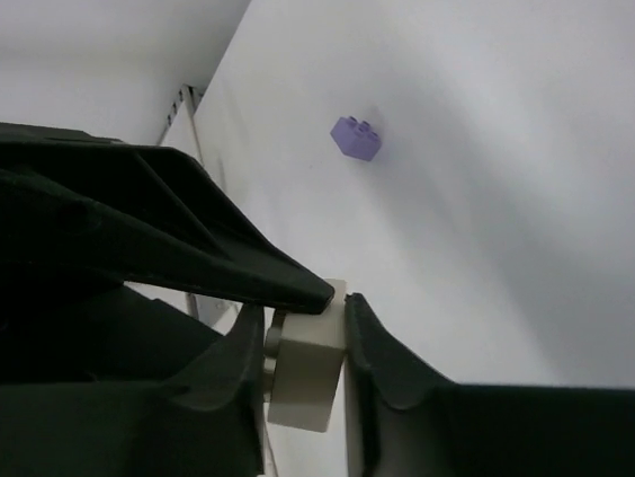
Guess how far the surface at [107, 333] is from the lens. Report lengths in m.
0.142 metres.
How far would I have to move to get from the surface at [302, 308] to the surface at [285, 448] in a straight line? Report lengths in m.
0.379 metres.
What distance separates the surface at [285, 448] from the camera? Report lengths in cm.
45.9 centimetres.
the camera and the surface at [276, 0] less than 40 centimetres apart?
No.
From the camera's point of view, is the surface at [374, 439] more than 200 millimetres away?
No.
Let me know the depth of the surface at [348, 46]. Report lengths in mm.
436 millimetres.
